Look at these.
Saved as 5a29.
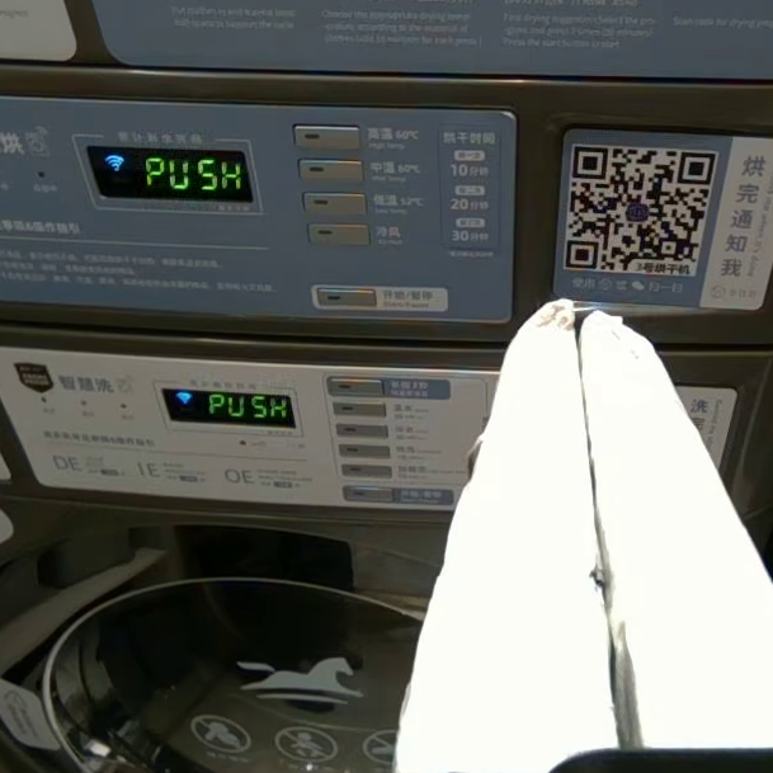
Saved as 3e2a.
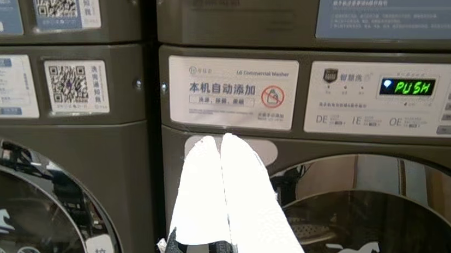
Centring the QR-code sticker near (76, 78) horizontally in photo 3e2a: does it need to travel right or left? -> right
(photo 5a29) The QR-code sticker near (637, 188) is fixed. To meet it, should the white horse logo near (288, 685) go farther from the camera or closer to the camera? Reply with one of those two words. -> closer
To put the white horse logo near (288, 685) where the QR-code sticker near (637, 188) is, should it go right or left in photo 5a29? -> right
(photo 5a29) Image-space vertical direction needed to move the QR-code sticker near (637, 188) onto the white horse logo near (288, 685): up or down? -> down
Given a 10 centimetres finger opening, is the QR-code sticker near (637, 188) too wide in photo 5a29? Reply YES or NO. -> NO
